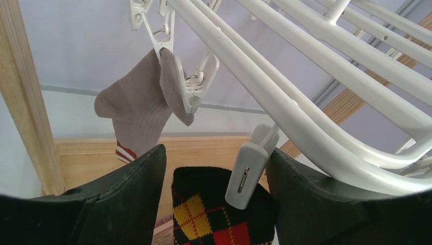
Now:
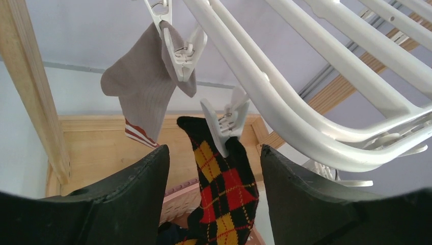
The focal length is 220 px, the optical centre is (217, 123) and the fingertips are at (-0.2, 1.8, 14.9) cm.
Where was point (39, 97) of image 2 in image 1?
[34, 121]
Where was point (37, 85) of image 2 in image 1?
[32, 109]
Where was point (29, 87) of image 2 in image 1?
[23, 111]
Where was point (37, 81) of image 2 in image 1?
[32, 105]
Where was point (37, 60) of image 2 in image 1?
[34, 84]
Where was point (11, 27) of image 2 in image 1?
[7, 52]
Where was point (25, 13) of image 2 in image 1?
[24, 38]
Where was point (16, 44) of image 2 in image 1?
[11, 69]
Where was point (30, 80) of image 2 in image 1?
[25, 104]
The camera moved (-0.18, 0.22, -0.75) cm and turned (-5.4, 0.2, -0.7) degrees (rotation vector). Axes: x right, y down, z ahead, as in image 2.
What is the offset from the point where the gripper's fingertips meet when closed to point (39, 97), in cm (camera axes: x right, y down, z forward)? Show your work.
Match in image 1: (34, 121)
Lens distortion: small
Corrected for the turn = (34, 121) rotated by (5.4, -0.2, 0.7) degrees = (32, 98)
Shift in x = 32 - 39 = -7 px, too small to triangulate
Estimated depth: about 22.9 cm
Right of the camera: about -18.7 cm
Down from the camera: about -2.7 cm
From the fingertips = (right, down, depth) - fingertips = (-18.7, -2.7, 22.9) - (-0.2, 1.8, 14.9) = (-18.5, -4.5, 8.0) cm
If I closed now, would that point be between the fingertips? no
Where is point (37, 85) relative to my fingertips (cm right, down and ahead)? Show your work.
Match in image 1: (32, 109)
Lens distortion: small
Corrected for the turn = (32, 109) rotated by (5.4, -0.2, 0.7) degrees = (29, 86)
Shift in x = 29 - 37 = -8 px, too small to triangulate
Estimated depth: about 21.7 cm
Right of the camera: about -18.0 cm
Down from the camera: about -3.8 cm
From the fingertips = (right, down, depth) - fingertips = (-18.0, -3.8, 21.7) - (-0.2, 1.8, 14.9) = (-17.8, -5.6, 6.8) cm
If I closed now, would that point be between the fingertips? no
